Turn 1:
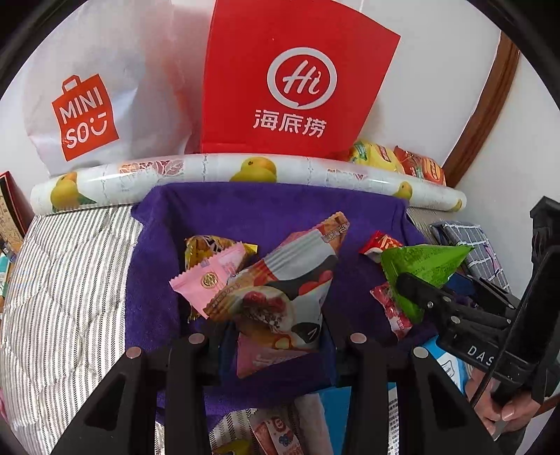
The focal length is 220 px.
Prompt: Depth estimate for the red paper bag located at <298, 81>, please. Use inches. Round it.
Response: 8

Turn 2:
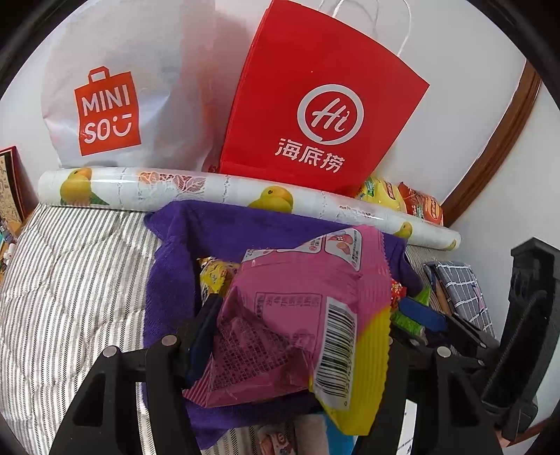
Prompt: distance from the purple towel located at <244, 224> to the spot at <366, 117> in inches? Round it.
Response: 8

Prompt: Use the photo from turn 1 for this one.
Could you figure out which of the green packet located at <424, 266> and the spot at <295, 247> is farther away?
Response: green packet located at <424, 266>

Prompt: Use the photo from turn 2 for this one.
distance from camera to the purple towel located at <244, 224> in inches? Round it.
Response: 10

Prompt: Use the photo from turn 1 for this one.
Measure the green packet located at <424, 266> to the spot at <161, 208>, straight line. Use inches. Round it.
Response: 9

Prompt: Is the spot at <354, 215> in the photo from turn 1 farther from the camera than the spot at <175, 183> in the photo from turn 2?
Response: Yep

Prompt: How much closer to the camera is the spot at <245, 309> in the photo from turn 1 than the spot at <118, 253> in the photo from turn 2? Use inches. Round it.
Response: 4

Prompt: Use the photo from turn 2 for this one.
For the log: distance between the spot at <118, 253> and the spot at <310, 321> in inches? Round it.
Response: 8

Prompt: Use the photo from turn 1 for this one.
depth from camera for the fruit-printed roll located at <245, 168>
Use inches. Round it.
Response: 9

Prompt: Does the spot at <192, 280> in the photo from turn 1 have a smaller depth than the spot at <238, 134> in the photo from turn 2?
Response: Yep

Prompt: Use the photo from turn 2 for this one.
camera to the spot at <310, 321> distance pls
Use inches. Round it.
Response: 3

